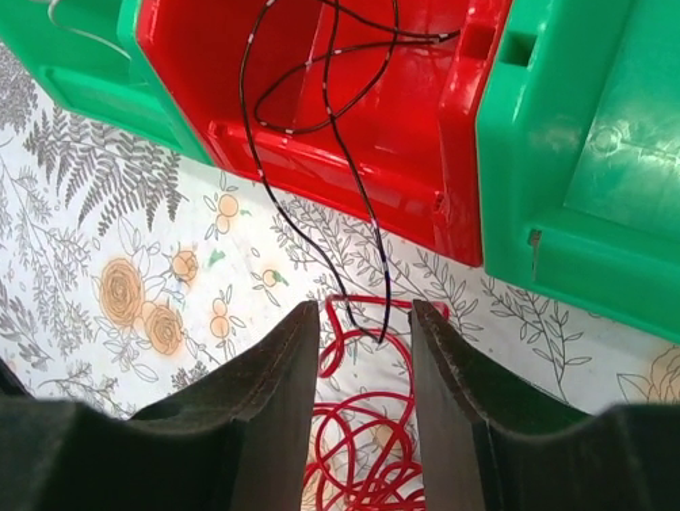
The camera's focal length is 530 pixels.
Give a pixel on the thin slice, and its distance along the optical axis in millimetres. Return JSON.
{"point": null, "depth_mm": null}
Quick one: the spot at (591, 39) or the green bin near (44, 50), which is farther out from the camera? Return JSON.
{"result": "green bin near (44, 50)"}
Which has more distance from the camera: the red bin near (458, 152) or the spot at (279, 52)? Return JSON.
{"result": "spot at (279, 52)"}
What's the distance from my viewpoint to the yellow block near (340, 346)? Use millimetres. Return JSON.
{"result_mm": null}
